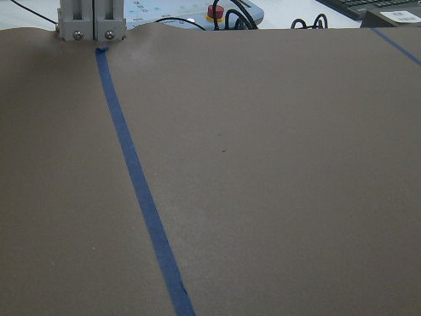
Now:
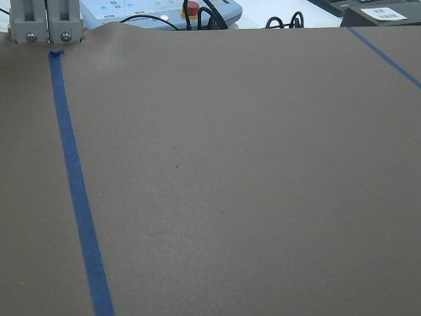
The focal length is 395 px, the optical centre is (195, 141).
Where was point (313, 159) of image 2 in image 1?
[348, 146]
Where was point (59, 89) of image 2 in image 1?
[107, 82]
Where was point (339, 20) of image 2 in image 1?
[358, 23]
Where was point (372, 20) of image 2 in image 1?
[392, 22]
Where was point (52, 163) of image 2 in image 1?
[109, 146]
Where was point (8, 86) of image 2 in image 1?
[60, 79]
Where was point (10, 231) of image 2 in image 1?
[79, 204]
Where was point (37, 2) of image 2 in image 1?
[86, 2]
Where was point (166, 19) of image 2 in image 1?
[193, 21]
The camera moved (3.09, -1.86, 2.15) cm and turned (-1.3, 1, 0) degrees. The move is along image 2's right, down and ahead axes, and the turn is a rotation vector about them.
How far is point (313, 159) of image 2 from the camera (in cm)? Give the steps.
Same point in image 1: (348, 146)
Lens distortion: small
Without the rotation = (348, 146) rotated by (1.3, -1, 0) degrees = (340, 137)
Shift in x = 340 - 313 = 27 px
Pixels from centre = 340 - 195 = 145 px
Depth = (focal length * move right - pixels from centre * move ahead) / shift = (395 * 3.09 - 145 * 2.15) / 27 = (1220.55 - 311.75) / 27 = 908.8 / 27 = 33.7 cm
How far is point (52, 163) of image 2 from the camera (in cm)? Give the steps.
Same point in image 1: (109, 146)
Lens distortion: small
Without the rotation = (109, 146) rotated by (1.3, -1, 0) degrees = (102, 137)
Shift in x = 102 - 52 = 50 px
Pixels from centre = 102 - 195 = -93 px
Depth = (focal length * move right - pixels from centre * move ahead) / shift = (395 * 3.09 - (-93) * 2.15) / 50 = (1220.55 - (-199.95)) / 50 = 1420.5 / 50 = 28.4 cm
